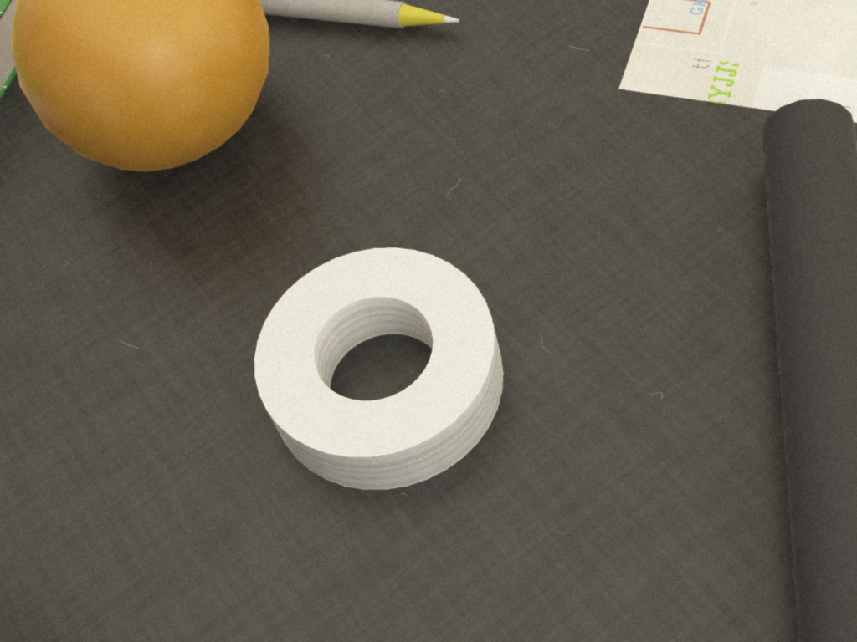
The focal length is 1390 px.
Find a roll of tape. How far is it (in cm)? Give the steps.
Pixel: (403, 420)
Endpoints: (274, 422), (490, 314)
Size in pixels = √((490 - 274)² + (422 - 314)²) = 241 px
Actual size ≈ 6.3 cm
Depth = focal length × actual size / size in pixels = 1390 × 6.3 / 241 = 36.3 cm
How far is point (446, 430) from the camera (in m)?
0.35
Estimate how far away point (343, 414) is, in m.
0.35
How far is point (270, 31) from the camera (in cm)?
46.1
